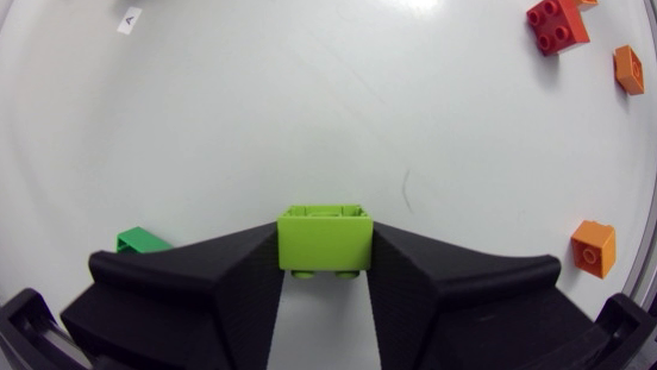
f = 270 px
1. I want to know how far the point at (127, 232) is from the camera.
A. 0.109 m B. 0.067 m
A.
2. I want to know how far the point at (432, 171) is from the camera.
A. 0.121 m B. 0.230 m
A.
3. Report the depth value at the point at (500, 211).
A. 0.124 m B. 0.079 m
A.
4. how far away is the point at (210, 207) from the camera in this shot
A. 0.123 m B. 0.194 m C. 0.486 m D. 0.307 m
A.
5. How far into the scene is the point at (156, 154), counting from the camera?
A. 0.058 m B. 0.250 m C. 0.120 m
C.
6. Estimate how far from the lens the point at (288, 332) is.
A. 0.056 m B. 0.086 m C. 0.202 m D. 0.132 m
D.
